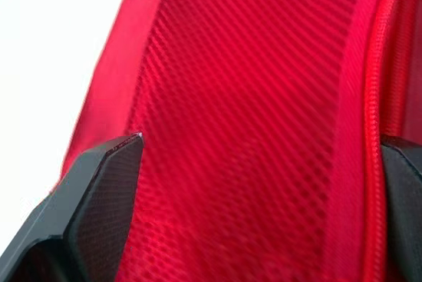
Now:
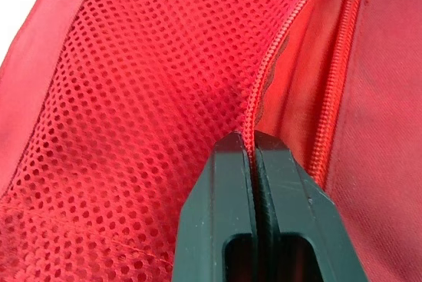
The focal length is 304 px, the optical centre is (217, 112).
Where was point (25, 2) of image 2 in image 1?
[77, 91]
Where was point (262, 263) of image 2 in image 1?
on the gripper
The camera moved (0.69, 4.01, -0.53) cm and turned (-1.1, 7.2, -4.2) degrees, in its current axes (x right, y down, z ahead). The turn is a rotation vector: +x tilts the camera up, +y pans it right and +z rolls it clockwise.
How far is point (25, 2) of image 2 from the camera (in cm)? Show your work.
Same point in image 1: (77, 91)
Lens distortion: small
With the camera's turn undone = (77, 91) rotated by (1.1, -7.2, 4.2) degrees = (30, 71)
Shift in y = 71 - 2 = 69 px
Pixels from centre = 71 - 112 = -41 px
Depth = (focal length * move down - pixels from centre * move ahead) / shift = (304 * 4.01 - (-41) * (-0.53)) / 69 = (1219.04 - 21.73) / 69 = 1197.31 / 69 = 17.4 cm
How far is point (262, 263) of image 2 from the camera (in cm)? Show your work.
Same point in image 1: it moves with the camera, so can't triangulate
Estimated depth ~ 6.4 cm
